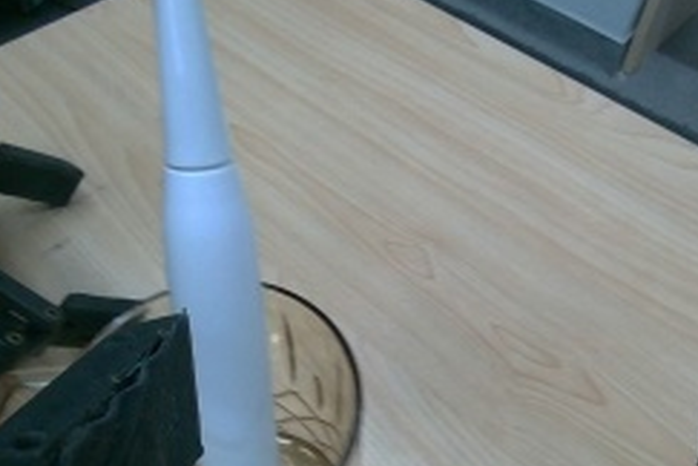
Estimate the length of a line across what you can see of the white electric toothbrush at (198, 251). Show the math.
True size ~ 2.1 cm
Endpoints: (167, 257), (252, 243)
Size in pixels = sqrt((252 - 167)**2 + (257 - 243)**2) = 86 px
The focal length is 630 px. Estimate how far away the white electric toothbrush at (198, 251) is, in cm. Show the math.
Distance from the camera = focal length * true size / size in pixels = 630 * 2.1 / 86 = 15.4 cm
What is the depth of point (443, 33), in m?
0.425
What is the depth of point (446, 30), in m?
0.427
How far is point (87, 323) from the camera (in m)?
0.248
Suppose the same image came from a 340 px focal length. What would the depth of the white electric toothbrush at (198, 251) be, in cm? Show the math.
Distance from the camera = focal length * true size / size in pixels = 340 * 2.1 / 86 = 8.3 cm
